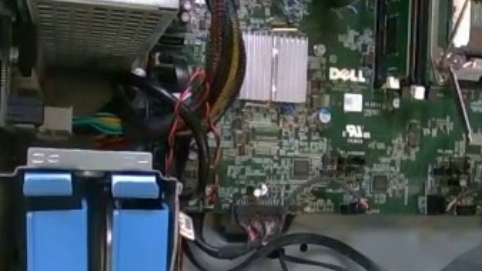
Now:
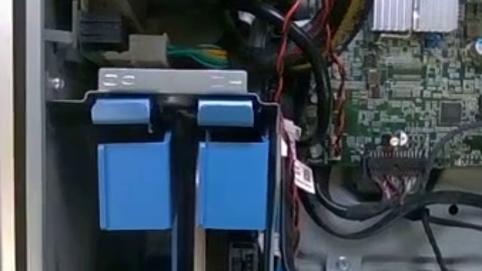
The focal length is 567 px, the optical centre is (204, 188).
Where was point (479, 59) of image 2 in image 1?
[322, 125]
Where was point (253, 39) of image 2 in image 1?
[137, 100]
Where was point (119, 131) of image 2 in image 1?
[44, 201]
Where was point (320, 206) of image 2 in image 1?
[197, 249]
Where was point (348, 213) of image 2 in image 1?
[219, 253]
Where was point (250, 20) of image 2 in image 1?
[138, 89]
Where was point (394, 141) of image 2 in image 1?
[257, 192]
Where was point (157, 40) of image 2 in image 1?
[65, 112]
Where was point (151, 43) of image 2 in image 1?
[60, 115]
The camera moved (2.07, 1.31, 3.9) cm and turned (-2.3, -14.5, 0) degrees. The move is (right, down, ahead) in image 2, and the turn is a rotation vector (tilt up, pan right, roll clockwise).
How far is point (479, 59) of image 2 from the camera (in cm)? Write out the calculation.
In image 1: (322, 125)
Lens distortion: small
Without the rotation = (322, 125) rotated by (2.3, 14.5, 0) degrees = (485, 95)
Parallax in y = 95 - 59 = 36 px
Pixels from centre = 95 - 188 = -93 px
Depth = (focal length × move down - pixels from centre × move ahead) / parallax = (567 × 1.31 - (-93) × 3.9) / 36 = (742.77 - (-362.7)) / 36 = 1105.47 / 36 = 30.7 cm
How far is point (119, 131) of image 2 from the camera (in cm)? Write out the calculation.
In image 1: (44, 201)
Lens distortion: small
Without the rotation = (44, 201) rotated by (2.3, 14.5, 0) degrees = (192, 178)
Parallax in x = 192 - 119 = 73 px
Pixels from centre = 192 - 204 = -12 px
Depth = (focal length × move right - pixels from centre × move ahead) / parallax = (567 × 2.07 - (-12) × 3.9) / 73 = (1173.69 - (-46.8)) / 73 = 1220.49 / 73 = 16.7 cm
